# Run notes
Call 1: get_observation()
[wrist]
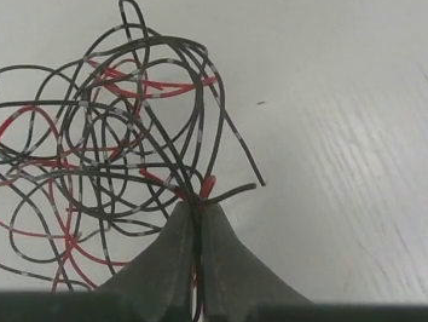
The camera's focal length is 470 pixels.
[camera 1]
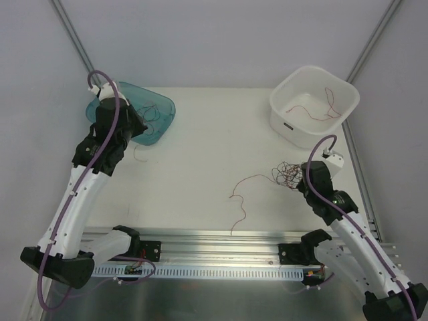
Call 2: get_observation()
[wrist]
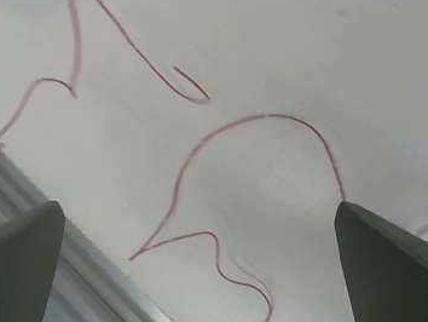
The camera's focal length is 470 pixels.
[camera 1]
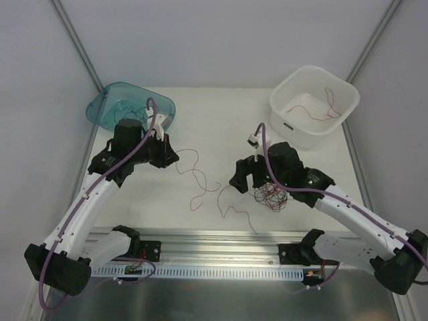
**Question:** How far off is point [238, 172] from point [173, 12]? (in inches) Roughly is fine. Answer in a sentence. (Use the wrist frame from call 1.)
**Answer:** The straight-line distance between point [173, 12] and point [238, 172] is 4 inches.

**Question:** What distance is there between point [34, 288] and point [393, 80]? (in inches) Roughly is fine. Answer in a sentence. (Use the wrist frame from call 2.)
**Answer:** The straight-line distance between point [34, 288] and point [393, 80] is 11 inches.

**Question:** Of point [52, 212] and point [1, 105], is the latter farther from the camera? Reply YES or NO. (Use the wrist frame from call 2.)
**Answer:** YES

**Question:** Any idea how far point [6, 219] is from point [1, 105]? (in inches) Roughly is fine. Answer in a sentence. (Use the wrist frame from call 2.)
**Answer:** Measured in 3D, the distance from point [6, 219] to point [1, 105] is 4 inches.

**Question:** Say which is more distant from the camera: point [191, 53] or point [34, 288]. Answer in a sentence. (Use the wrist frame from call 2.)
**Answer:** Of point [191, 53] and point [34, 288], the more remote from the camera is point [191, 53].

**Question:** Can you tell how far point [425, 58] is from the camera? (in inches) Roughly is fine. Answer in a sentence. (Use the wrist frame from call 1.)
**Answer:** The camera is separated from point [425, 58] by 11 inches.

